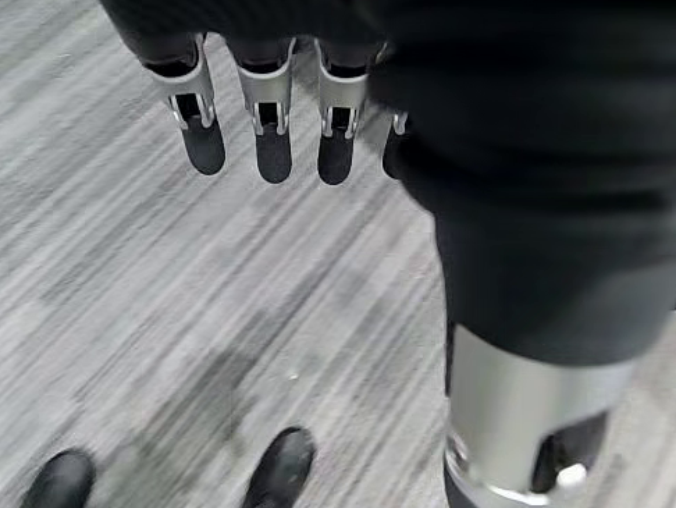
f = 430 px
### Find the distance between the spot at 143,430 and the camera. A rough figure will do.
The camera is 56 cm from the spot at 143,430.

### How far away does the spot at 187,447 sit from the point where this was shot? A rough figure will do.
I'd say 57 cm.

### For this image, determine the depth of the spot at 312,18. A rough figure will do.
That's 8 cm.

